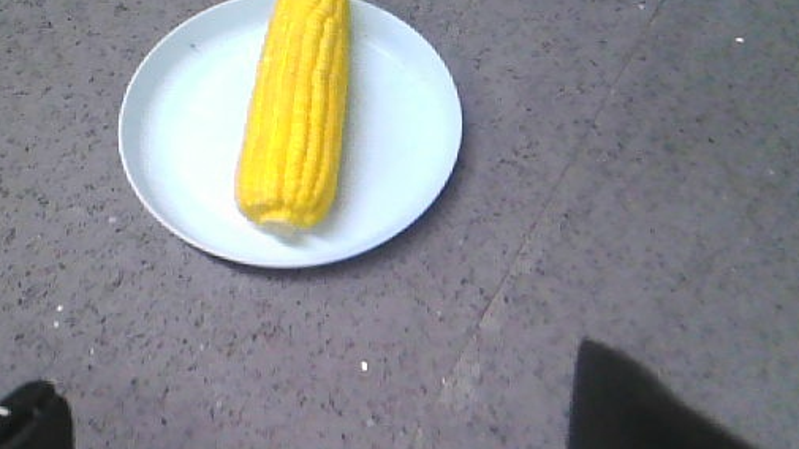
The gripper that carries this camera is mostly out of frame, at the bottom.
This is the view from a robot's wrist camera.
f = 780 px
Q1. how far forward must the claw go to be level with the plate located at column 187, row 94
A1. 0.345 metres more.

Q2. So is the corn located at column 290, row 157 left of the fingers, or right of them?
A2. Going by the photo, left.

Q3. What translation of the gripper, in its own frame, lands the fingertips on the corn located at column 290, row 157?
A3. Go 0.015 metres left, 0.033 metres down and 0.263 metres forward.

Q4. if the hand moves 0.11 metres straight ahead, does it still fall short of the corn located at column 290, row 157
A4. yep

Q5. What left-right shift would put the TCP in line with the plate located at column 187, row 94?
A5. Close to 0.077 metres left.

